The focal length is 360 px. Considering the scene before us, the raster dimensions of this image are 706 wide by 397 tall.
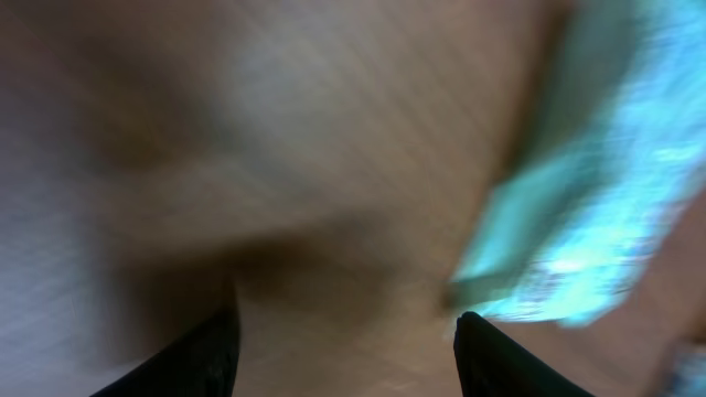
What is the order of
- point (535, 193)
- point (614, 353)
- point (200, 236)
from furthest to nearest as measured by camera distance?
point (614, 353) → point (535, 193) → point (200, 236)

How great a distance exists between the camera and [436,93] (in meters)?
0.108

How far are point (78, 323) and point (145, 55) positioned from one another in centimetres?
6.4

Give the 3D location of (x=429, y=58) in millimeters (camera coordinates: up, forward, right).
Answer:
(40, 103, 23)

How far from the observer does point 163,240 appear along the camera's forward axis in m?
0.087

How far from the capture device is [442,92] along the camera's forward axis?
109 mm

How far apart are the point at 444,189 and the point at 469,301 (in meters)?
0.051

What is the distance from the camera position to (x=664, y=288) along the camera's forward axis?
0.230 metres

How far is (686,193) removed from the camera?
0.203m

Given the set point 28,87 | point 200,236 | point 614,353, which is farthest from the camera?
point 614,353

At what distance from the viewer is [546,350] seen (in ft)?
0.610

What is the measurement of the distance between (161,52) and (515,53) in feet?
0.342

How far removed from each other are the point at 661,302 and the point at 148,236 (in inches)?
11.83

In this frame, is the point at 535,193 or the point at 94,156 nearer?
the point at 94,156

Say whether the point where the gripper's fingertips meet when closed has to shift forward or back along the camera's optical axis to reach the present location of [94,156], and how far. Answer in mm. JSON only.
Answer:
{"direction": "back", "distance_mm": 19}

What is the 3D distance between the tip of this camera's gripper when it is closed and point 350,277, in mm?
22

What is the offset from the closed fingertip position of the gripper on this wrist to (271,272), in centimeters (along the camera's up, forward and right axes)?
(1.3, 0.8, -2.2)

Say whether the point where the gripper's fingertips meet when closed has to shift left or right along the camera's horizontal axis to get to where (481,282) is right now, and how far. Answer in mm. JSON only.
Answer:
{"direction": "right", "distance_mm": 52}

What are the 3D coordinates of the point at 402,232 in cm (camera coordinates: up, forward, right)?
(-1.2, 11.8, 1.7)

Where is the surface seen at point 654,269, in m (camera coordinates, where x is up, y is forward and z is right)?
(-0.044, 0.214, 0.185)

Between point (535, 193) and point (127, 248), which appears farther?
point (535, 193)

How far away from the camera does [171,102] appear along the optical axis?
79mm

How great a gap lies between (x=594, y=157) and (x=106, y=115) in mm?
144

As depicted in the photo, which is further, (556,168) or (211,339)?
(556,168)

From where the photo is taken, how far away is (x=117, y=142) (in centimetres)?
7.7

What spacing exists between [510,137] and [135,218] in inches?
4.69

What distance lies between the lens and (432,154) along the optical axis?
0.114m
